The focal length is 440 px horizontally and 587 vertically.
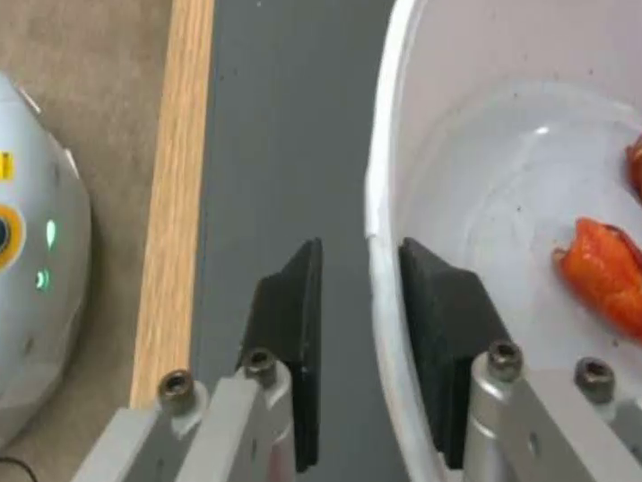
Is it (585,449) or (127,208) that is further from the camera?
(127,208)

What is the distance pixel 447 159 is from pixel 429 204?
17 millimetres

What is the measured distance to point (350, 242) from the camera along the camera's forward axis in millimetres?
202

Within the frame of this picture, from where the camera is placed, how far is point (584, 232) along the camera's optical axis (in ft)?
0.59

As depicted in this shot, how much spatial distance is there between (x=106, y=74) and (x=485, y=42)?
111.8 cm

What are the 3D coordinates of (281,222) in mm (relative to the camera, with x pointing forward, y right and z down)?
(202, -18, -7)

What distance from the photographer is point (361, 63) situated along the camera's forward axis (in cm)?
22.1

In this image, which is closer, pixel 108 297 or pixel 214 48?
pixel 214 48

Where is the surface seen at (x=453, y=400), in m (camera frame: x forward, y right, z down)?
(0.089, 0.027, 0.024)

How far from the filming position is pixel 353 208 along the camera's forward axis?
206mm

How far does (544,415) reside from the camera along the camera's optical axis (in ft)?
0.23

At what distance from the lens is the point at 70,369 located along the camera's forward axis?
3.098ft

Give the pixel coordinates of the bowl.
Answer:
[505,42]

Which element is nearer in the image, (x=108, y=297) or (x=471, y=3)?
(x=471, y=3)

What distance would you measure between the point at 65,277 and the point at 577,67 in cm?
88.0

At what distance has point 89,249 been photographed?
3.012ft

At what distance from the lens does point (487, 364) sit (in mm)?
83

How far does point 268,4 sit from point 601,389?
199mm
